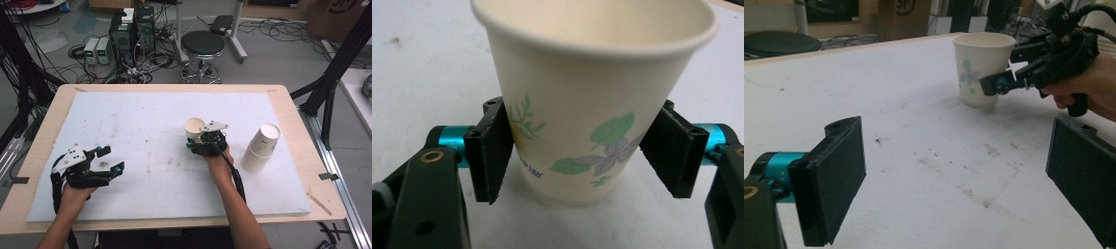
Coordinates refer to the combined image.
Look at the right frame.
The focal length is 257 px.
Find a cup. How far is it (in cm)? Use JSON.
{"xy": [982, 69], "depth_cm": 31.0}
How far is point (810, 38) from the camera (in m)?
1.17
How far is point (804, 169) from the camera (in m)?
0.07
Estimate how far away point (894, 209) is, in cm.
18.8
